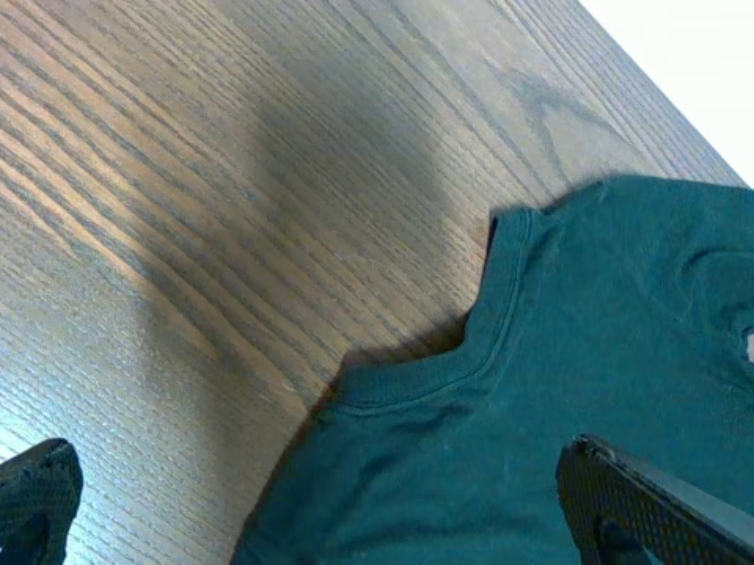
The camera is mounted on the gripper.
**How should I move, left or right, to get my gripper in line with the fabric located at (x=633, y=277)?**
right

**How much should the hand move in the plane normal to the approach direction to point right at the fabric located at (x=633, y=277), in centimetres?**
right by 21.0 cm, down by 7.4 cm

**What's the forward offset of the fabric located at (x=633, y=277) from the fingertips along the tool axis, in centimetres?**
23.8 cm

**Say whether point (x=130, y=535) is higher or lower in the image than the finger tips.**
lower

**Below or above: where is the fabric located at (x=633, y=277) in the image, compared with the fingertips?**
above

